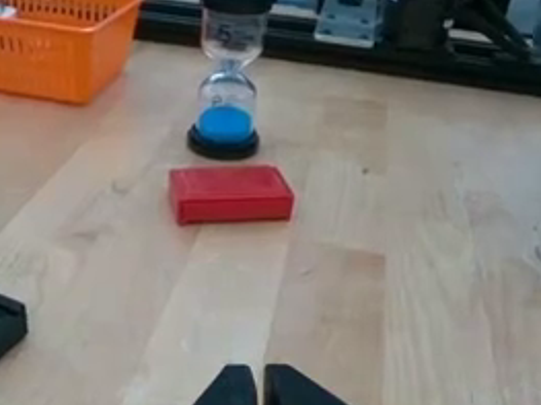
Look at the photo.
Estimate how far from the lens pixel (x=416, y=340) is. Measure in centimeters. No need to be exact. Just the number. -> 29
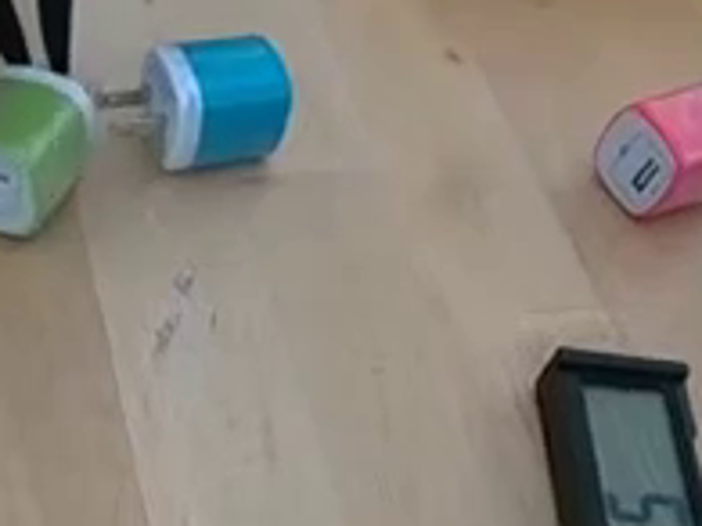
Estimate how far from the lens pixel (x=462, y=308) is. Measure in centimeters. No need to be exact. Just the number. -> 33
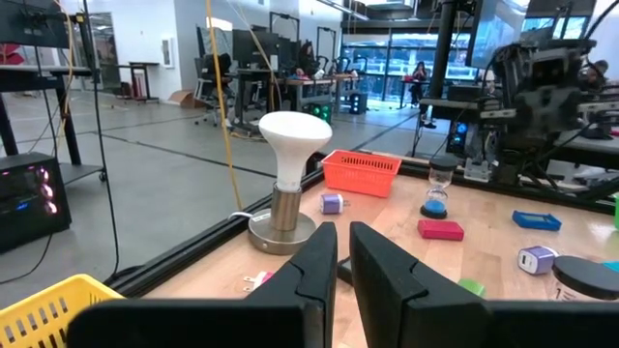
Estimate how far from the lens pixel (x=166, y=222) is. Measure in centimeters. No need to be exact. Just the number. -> 202
